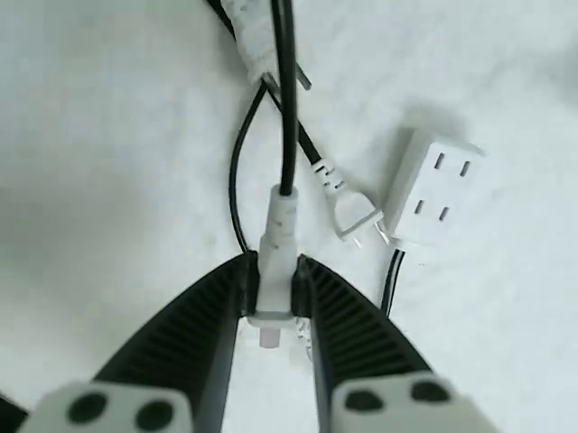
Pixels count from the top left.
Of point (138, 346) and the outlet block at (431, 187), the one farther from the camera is the outlet block at (431, 187).
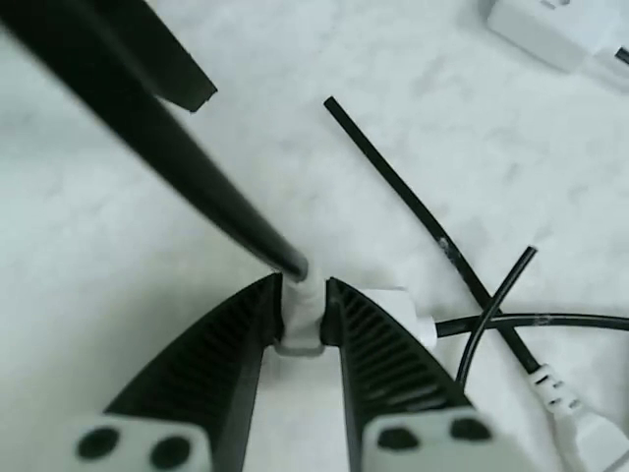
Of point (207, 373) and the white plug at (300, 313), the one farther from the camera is the white plug at (300, 313).
